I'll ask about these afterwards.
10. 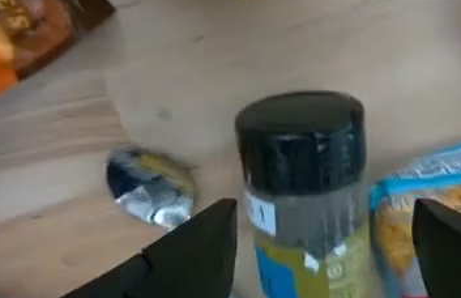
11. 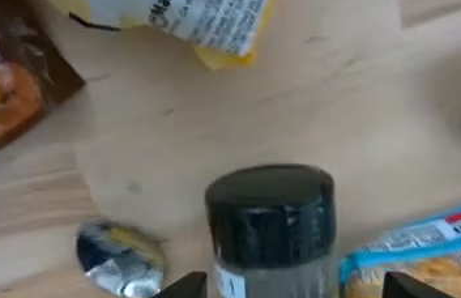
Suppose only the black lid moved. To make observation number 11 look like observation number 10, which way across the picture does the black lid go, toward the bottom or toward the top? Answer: toward the top
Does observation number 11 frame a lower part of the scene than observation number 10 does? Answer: no
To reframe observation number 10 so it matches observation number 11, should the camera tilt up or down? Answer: up
